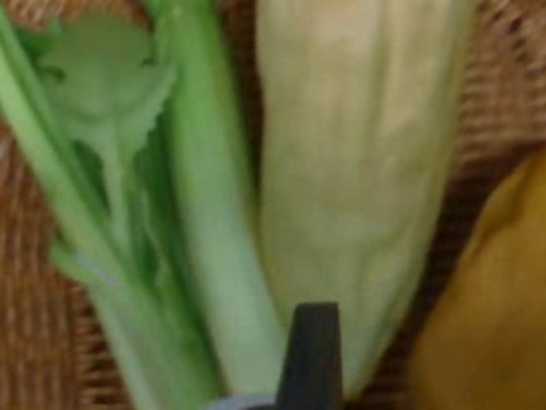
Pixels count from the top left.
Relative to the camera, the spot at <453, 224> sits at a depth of 0.342 m.
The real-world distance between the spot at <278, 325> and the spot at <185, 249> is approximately 0.033 m.
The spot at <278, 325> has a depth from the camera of 0.314 m.
